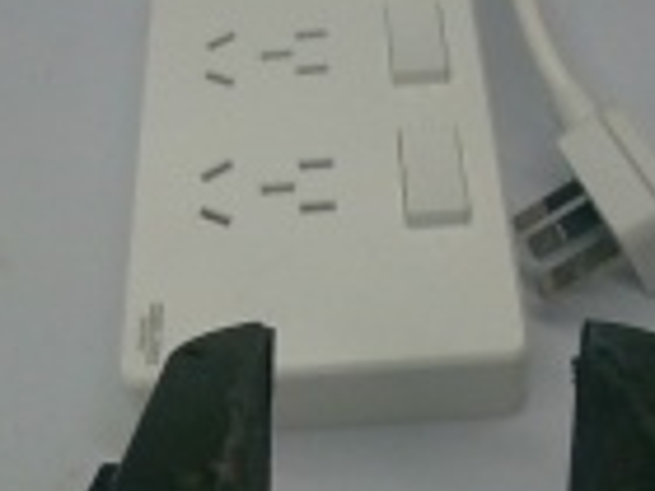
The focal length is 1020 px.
<question>Would you say pixel (184, 240) or pixel (587, 53) is farther from the camera?</question>
<answer>Pixel (587, 53)</answer>
<question>how far pixel (601, 310) from pixel (474, 100)
A rough figure will do.</question>
<answer>59 mm</answer>
<question>Next, the distance between pixel (587, 53) and pixel (395, 133). A rough figure will do.</question>
<answer>77 mm</answer>
<question>What distance separates pixel (507, 371) from the camera? A rough figure will do.</question>
<answer>209 mm</answer>
<question>In this image, which is closer: pixel (601, 310) or pixel (535, 72)?</question>
<answer>Pixel (601, 310)</answer>
<question>Give me the depth of pixel (474, 100). A rough figure will do.</question>
<answer>248 mm</answer>
<question>Quick one: depth of pixel (395, 133)? A rough figure will do.</question>
<answer>244 mm</answer>
